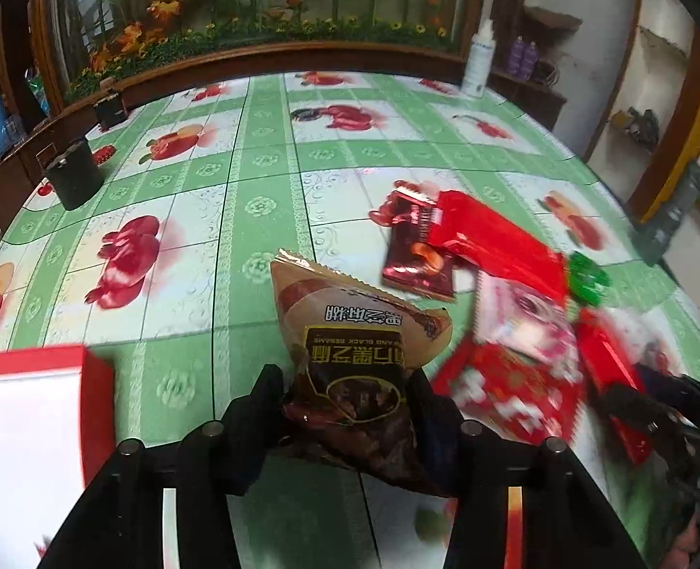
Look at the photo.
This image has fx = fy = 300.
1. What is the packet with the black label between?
The gripper's black fingers
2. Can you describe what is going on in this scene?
A black two-fingered gripper is holding a brown and tan snack packet over a table covered with a green and white fruit-print cloth. Several red, pink and green wrapped items lie to the right, and a red-edged white object sits at the left. A window with orange leaves and yellow flowers is in the background.
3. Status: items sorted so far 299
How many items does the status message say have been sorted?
299 items
4. Find the distance between the dark red packet at [419, 262] and the camera. (in centimetres) Return JSON.
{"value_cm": 16.9}
5. Note to self: check how much farther the green fruit-print tablecloth at [259, 170] is from the camera than the point at [417, 221]. (in centimetres) Return JSON.
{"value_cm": 5.4}
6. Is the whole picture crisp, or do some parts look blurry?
Some parts look blurry
